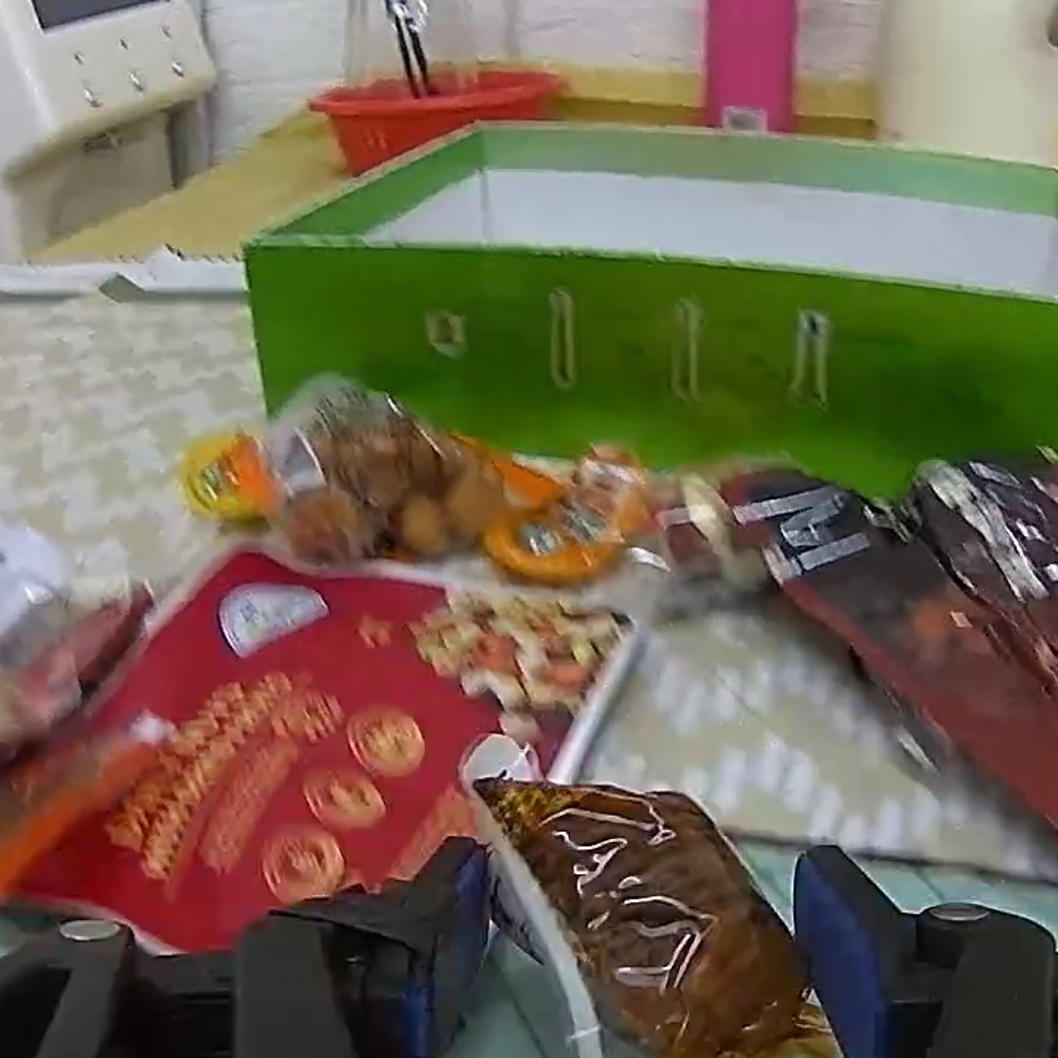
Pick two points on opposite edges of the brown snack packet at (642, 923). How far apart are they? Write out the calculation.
True size ≈ 2.4 cm
Opposite edges: (580, 959), (746, 866)
Apparent size = √((746 − 580)² + (959 − 866)²) = 190 px
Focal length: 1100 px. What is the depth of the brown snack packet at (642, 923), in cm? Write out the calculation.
Distance = focal length × true size / apparent size = 1100 × 2.4 / 190 = 13.9 cm
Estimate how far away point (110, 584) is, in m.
0.283
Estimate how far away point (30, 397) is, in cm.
40.2
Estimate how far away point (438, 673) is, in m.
0.231
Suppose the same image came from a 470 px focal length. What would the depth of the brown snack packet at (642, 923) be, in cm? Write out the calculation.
Distance = focal length × true size / apparent size = 470 × 2.4 / 190 = 5.9 cm
